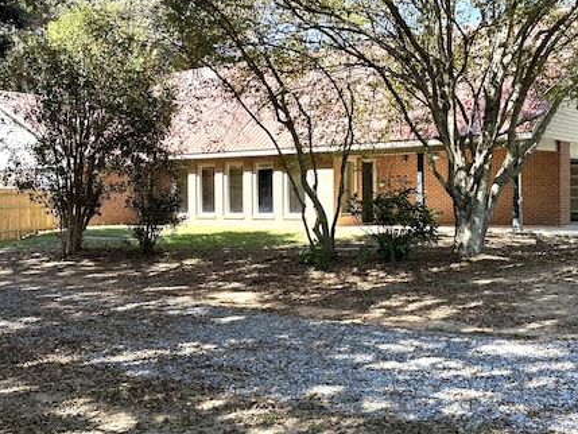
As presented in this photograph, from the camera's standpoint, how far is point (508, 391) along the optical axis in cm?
467

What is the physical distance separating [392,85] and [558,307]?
7273mm

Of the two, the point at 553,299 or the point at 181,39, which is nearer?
the point at 553,299

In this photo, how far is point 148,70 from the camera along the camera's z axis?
12855 millimetres

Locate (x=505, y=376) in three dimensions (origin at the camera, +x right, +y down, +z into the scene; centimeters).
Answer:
(162, 119, 504)

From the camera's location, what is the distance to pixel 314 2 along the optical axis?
10.5 metres

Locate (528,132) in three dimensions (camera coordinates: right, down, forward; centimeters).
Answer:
(549, -193, 1539)

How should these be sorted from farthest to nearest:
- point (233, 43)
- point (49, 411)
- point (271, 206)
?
point (271, 206)
point (233, 43)
point (49, 411)

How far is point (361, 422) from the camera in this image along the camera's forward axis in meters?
4.14

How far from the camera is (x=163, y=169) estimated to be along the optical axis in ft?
45.0

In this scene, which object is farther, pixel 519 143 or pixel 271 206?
pixel 271 206

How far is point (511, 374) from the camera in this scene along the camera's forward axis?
5.11 metres

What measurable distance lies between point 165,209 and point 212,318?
21.9 ft

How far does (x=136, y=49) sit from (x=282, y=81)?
2844 mm

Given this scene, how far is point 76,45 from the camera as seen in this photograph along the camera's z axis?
1403cm

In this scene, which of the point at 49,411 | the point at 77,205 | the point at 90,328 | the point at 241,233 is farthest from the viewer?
the point at 241,233

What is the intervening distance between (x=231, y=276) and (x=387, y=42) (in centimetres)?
516

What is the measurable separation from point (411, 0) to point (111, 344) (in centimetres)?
776

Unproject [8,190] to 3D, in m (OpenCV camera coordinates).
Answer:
(-8.66, -0.82, 21.06)

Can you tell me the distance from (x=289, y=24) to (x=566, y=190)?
11.9 meters

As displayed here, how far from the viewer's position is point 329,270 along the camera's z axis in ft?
37.3

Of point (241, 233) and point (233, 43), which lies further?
point (241, 233)

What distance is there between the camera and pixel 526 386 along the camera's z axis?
4.79 m
